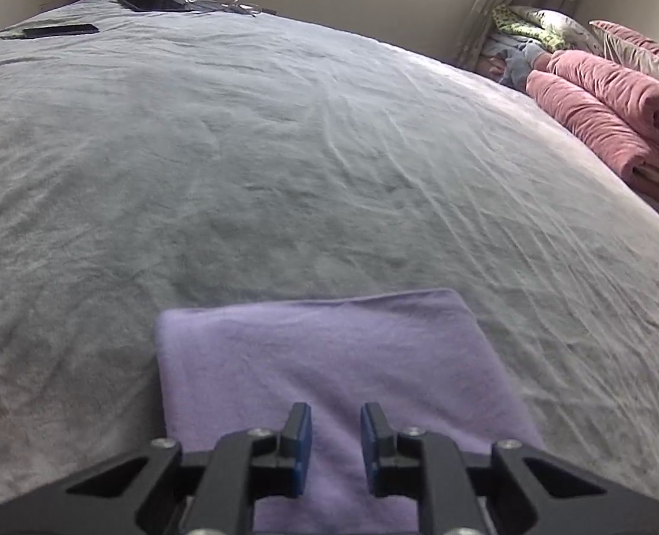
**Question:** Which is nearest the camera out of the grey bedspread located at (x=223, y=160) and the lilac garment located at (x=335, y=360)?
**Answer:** Of the grey bedspread located at (x=223, y=160) and the lilac garment located at (x=335, y=360), nearest the camera position is the lilac garment.

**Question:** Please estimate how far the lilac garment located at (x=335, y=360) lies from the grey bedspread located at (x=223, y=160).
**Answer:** The distance separating the lilac garment located at (x=335, y=360) and the grey bedspread located at (x=223, y=160) is roughly 9.6 inches.

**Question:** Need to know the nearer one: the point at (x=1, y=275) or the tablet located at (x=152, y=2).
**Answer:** Between the point at (x=1, y=275) and the tablet located at (x=152, y=2), the one closer to the camera is the point at (x=1, y=275).

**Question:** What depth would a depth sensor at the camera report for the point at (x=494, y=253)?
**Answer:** The point at (x=494, y=253) is at a depth of 15.3 inches.

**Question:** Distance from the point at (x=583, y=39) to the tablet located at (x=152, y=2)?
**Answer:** Measured point to point, the tablet located at (x=152, y=2) and the point at (x=583, y=39) are 67.3 inches apart.

